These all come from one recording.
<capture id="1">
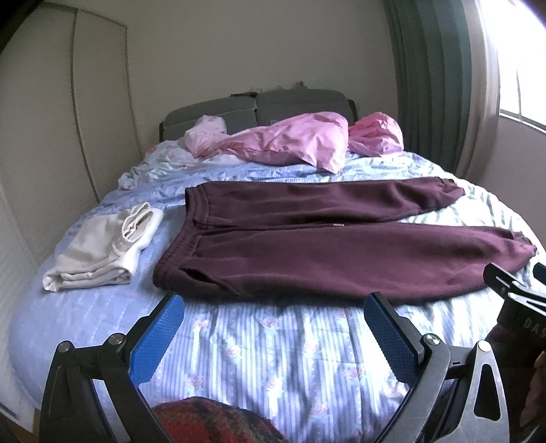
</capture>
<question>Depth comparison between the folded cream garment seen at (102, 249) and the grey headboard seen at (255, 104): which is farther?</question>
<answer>The grey headboard</answer>
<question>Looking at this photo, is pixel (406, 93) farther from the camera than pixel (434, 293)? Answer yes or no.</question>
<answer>Yes</answer>
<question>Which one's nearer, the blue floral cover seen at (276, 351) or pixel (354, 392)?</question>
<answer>Pixel (354, 392)</answer>
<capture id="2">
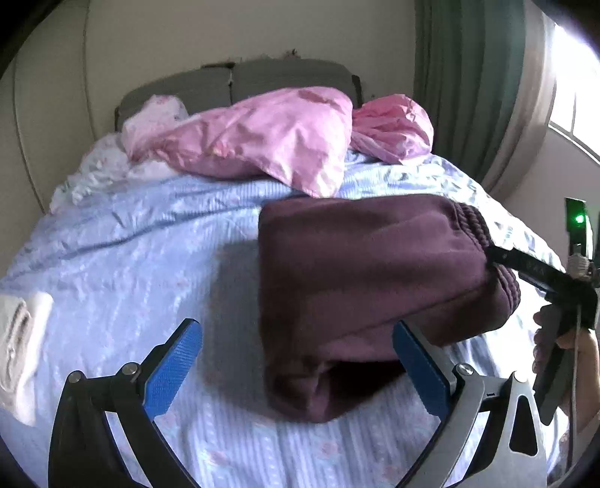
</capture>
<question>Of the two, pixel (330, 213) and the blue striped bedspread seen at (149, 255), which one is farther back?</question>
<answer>The blue striped bedspread seen at (149, 255)</answer>
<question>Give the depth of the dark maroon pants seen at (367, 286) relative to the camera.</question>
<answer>16.9 cm</answer>
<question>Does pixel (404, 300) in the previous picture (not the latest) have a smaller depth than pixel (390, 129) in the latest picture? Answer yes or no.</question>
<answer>Yes</answer>
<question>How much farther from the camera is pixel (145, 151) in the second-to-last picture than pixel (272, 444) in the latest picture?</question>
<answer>194.4 cm</answer>
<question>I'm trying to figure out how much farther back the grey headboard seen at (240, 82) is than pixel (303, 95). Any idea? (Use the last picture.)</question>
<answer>69.2 cm</answer>
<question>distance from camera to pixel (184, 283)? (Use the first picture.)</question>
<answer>29.8 cm</answer>
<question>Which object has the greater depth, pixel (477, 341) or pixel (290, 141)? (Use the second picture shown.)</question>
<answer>Pixel (290, 141)</answer>
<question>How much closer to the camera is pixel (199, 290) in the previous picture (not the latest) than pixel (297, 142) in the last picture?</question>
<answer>12.9 cm</answer>
